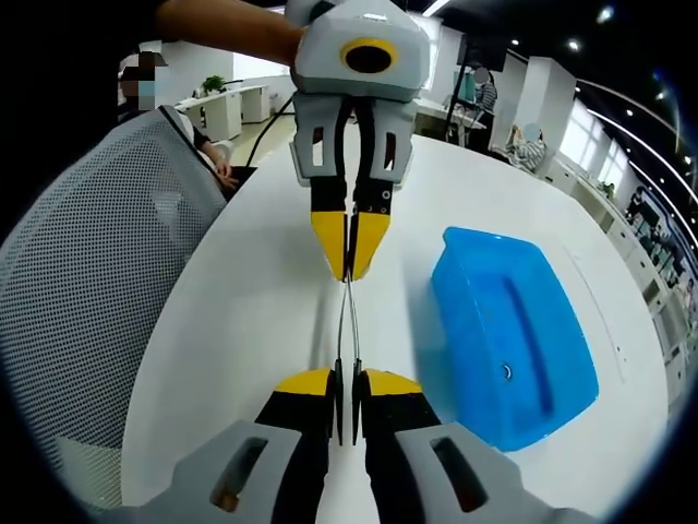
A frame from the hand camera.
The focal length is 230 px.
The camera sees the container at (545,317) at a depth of 6 inches.
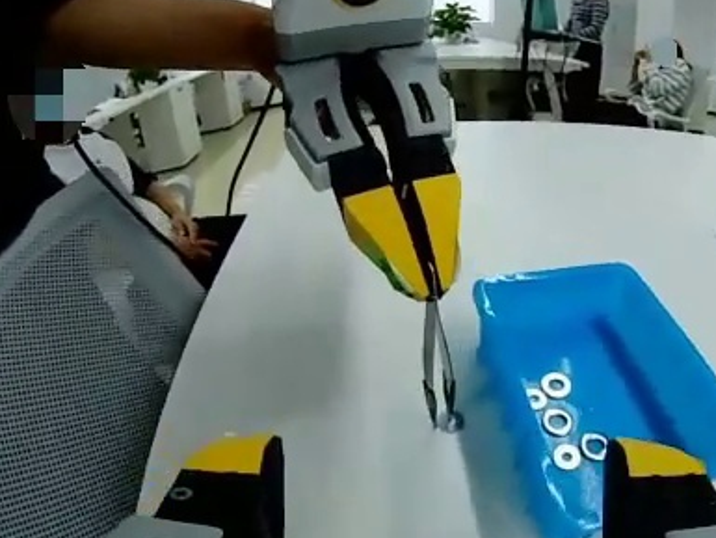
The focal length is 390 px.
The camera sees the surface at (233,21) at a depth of 9 inches.
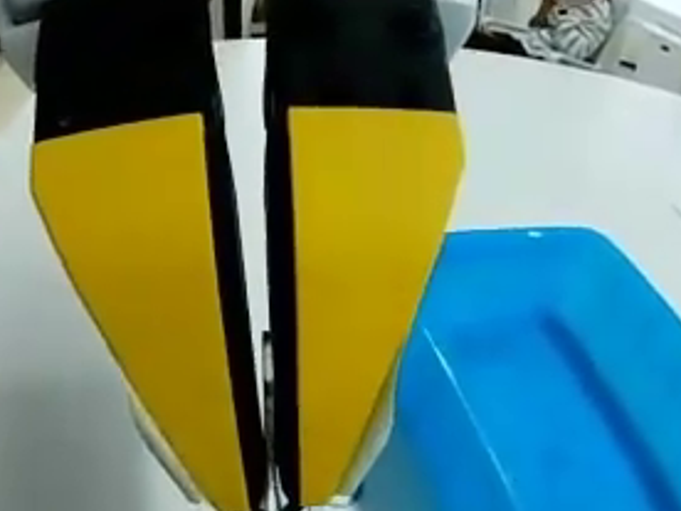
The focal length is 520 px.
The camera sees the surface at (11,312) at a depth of 9 inches.
